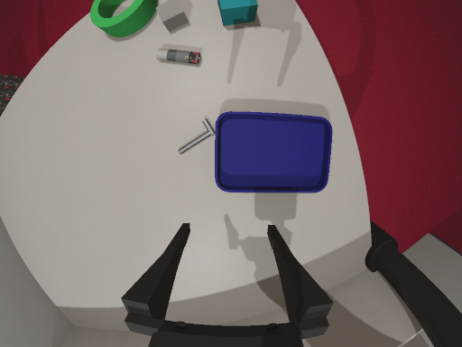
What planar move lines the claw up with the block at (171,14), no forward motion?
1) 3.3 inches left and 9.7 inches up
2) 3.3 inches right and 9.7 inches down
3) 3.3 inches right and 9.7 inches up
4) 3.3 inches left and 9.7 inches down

1)

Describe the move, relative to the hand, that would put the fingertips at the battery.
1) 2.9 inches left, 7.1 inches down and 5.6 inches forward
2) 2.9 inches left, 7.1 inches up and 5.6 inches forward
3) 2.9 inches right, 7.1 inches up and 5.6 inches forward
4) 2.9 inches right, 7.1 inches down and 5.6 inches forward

2)

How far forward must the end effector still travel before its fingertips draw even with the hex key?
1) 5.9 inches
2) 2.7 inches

1)

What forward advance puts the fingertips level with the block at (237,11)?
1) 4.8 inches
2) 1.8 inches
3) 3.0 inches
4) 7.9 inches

1)

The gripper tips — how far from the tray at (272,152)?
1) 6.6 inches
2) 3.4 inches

1)

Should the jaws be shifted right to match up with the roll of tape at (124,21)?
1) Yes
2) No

2)

